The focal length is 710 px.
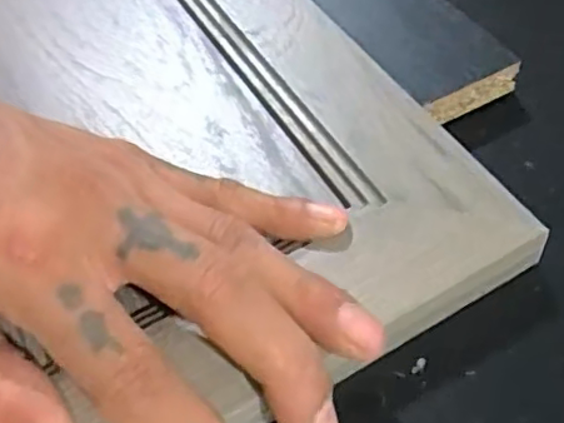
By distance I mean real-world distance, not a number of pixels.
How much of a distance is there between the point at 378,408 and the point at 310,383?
0.04 m

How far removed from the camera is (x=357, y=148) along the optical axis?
25.5 centimetres

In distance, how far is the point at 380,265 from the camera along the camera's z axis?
224mm

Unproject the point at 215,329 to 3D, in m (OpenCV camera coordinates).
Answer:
(-0.017, 0.030, 0.191)

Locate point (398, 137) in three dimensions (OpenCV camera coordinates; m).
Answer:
(0.042, -0.027, 0.256)

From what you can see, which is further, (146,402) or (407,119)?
(407,119)

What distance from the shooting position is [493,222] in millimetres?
229

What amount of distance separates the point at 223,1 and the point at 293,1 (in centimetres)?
3.1

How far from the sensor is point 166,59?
30.3cm

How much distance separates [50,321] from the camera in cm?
18.6

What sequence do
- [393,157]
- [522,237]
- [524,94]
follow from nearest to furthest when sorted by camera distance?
1. [522,237]
2. [393,157]
3. [524,94]

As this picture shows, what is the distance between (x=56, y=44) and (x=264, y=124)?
10.6cm

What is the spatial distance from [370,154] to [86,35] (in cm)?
14.5

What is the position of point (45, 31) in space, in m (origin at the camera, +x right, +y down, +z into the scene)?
(-0.105, -0.080, 0.316)

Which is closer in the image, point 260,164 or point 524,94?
point 260,164

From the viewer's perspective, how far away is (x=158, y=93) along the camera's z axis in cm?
29.1

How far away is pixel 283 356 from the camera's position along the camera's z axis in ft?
0.62

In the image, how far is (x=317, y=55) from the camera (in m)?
0.29

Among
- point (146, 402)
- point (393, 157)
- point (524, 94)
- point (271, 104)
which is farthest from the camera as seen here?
point (524, 94)

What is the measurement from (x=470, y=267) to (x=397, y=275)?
0.076 ft

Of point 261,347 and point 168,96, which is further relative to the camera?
point 168,96

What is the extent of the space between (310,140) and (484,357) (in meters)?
0.10

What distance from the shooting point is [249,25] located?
296mm
